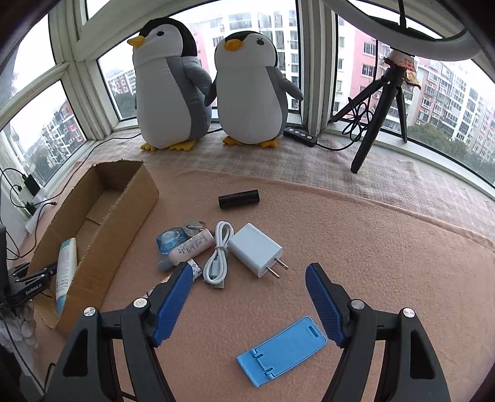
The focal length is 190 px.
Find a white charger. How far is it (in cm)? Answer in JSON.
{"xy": [255, 248], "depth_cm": 18.4}
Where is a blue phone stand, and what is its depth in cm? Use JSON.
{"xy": [281, 349], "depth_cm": 13.8}
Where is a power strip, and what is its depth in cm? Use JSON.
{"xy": [300, 134], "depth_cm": 33.3}
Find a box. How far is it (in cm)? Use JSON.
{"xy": [123, 216], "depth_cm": 20.3}
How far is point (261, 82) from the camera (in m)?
0.241
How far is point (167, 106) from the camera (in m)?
0.296
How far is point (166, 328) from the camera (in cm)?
6.8
